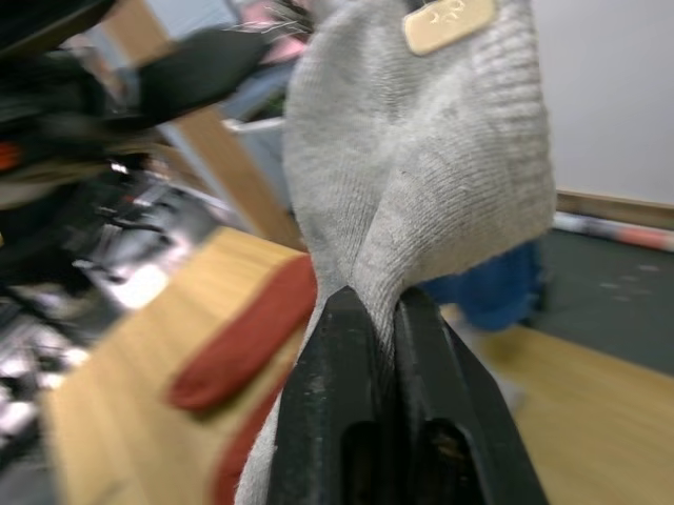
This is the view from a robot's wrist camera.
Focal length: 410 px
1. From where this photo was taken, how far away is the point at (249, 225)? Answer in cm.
50.4 cm, roughly.
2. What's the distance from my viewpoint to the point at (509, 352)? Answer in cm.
Roughly 26.1 cm from the viewpoint.
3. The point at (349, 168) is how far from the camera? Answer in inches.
4.2 in from the camera.
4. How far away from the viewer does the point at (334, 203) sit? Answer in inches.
About 4.2 in.
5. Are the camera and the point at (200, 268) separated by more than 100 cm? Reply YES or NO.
NO
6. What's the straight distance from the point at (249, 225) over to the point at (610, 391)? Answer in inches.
Close to 15.6 in.
